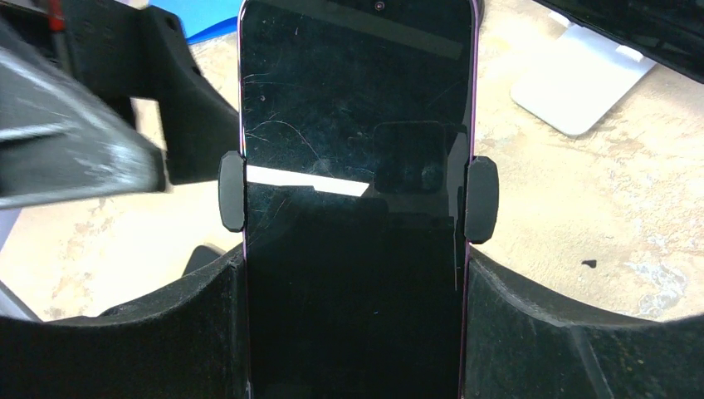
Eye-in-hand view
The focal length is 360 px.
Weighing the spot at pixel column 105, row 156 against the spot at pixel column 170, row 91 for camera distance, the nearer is the spot at pixel column 105, row 156.
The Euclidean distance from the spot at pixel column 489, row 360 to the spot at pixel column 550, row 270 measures 18.0 cm.
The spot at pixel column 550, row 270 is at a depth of 24.7 cm.
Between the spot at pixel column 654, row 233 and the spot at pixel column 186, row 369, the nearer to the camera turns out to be the spot at pixel column 186, row 369.
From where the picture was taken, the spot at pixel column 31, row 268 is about 49.5 cm away.
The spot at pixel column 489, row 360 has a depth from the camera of 9.6 cm.
